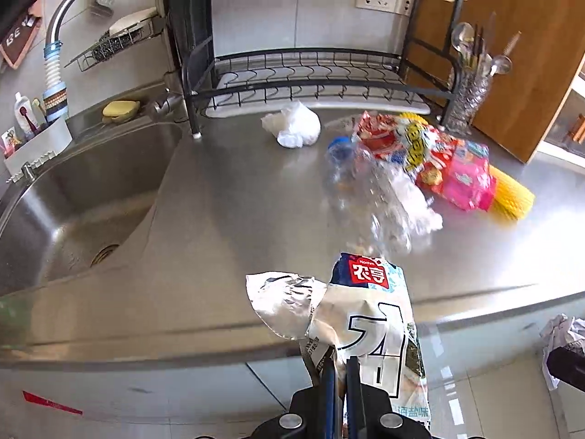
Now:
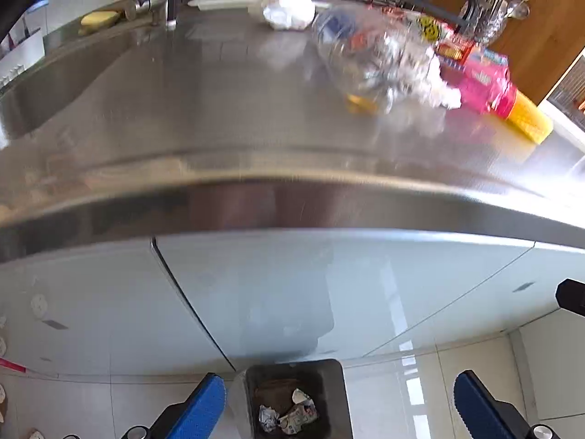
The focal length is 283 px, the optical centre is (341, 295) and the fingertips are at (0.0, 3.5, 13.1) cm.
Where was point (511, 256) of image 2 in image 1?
[510, 318]
